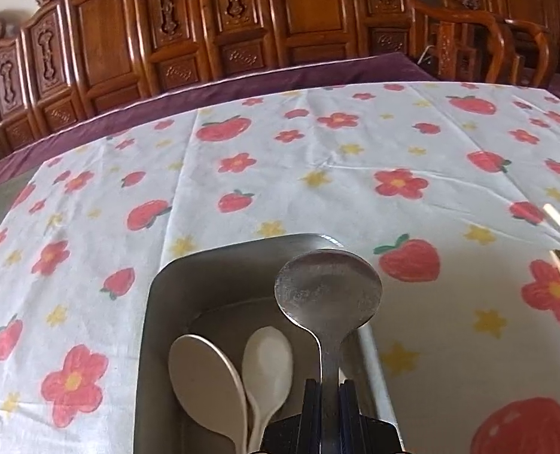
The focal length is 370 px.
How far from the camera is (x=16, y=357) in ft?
0.85

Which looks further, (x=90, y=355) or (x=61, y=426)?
(x=90, y=355)

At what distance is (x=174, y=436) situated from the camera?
0.587 feet

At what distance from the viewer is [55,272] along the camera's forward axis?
1.102 ft

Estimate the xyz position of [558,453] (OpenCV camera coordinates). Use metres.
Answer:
(0.159, 0.124, 0.135)

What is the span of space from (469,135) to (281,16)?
901 mm

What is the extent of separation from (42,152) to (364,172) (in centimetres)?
111.5

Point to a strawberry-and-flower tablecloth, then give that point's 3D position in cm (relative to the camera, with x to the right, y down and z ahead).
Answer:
(391,150), at (12.3, -9.0, 40.1)

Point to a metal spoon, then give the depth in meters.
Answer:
(328, 288), 0.145 meters

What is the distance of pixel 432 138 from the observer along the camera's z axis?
41.8 cm

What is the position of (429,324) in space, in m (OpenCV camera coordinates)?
(0.099, 0.063, 0.223)

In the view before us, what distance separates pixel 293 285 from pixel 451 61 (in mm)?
965

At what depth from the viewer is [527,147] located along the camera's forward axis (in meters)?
0.39

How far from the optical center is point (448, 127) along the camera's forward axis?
1.451 ft

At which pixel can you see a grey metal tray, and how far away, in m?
(161,312), 0.214 m

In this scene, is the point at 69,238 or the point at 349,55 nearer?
the point at 69,238

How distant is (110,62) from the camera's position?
1.11m

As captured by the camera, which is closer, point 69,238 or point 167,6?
point 69,238

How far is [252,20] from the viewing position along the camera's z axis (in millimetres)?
1075

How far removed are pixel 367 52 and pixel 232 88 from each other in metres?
0.47
